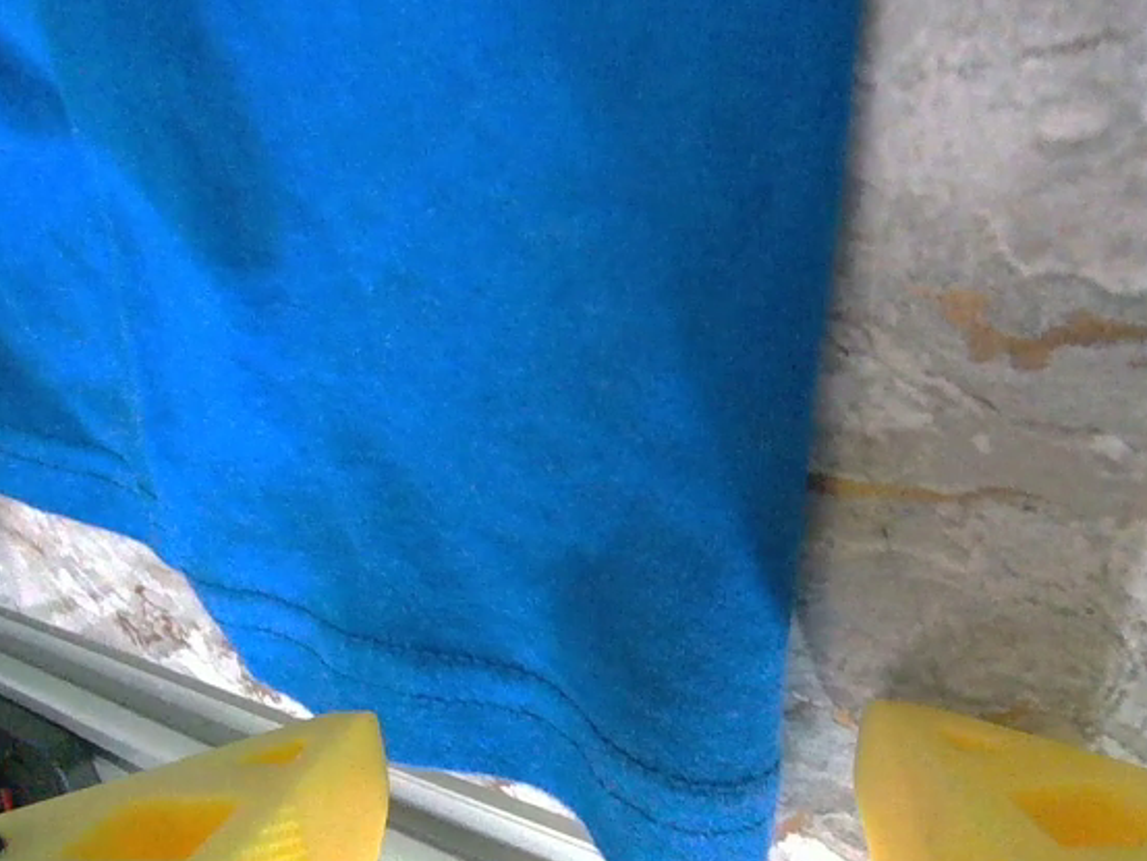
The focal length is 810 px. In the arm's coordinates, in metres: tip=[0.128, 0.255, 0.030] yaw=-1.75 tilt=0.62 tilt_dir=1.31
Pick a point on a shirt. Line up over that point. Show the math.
Shirt: pixel (426, 316)
Spot straight below the gripper: (650, 716)
Offset right in the picture ≈ -0.035 m
Offset up in the picture ≈ 0.044 m
Picture right, in the arm's axes = (cos(yaw), sin(yaw)) = (cos(-1.75), sin(-1.75)) = (-0.178, -0.984)
Picture up, in the arm's axes = (-sin(yaw), cos(yaw)) = (0.984, -0.178)
Move = offset right * picture right + offset up * picture up = -0.035 * (-0.178, -0.984) + 0.044 * (0.984, -0.178) = (0.050, 0.027) m
Goal = tip + move = (0.128, 0.255) + (0.050, 0.027) = (0.178, 0.282) m
Distance to move = sqrt(0.050^2 + 0.027^2) = 0.057 m
Lined up to begin with (within 0.02 m)? 0.057 >= 0.02, so no
